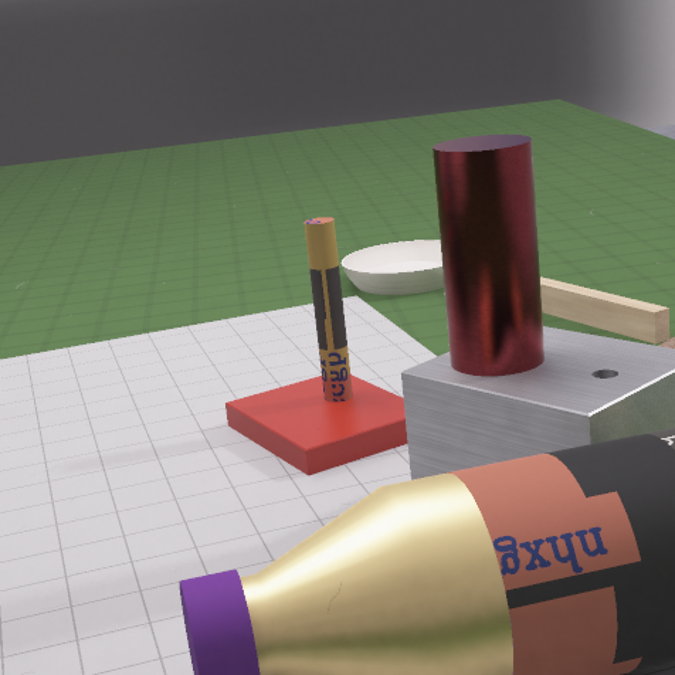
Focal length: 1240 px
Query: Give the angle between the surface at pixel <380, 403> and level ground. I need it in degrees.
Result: 0°
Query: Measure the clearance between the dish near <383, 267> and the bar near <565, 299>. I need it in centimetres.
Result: 2.6 centimetres
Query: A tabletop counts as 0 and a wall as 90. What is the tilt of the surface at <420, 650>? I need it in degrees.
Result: 87°
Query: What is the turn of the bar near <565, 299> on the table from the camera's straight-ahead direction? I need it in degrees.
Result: 29°
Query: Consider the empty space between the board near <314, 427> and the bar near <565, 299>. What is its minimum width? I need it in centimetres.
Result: 12.9 centimetres
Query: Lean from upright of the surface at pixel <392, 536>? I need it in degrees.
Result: 55°
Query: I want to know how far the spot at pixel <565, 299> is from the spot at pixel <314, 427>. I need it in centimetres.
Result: 18.1 centimetres
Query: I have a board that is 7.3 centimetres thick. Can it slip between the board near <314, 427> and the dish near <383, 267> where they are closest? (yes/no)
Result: yes
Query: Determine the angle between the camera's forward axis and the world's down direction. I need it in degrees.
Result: 73°
